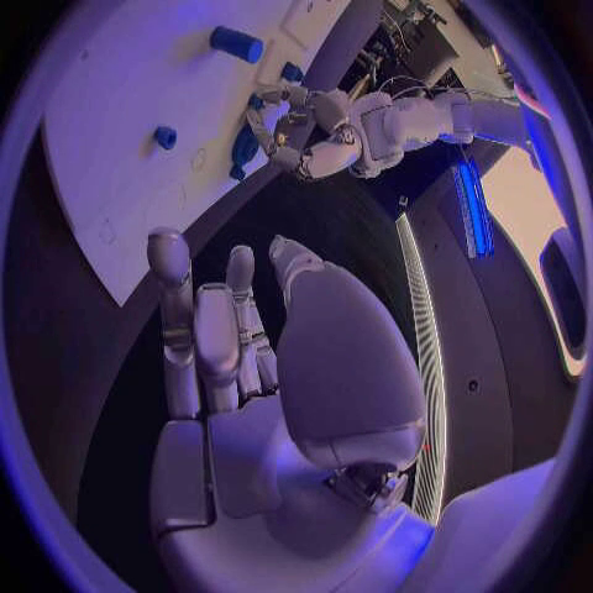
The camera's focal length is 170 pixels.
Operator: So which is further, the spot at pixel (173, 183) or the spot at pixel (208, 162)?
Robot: spot at pixel (208, 162)
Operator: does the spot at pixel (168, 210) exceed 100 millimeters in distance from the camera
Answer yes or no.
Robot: Yes.
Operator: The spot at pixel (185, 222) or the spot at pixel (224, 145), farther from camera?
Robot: spot at pixel (185, 222)
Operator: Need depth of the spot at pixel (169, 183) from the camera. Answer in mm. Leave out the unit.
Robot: 128
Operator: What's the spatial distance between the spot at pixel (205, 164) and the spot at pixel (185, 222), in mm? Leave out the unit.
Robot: 73
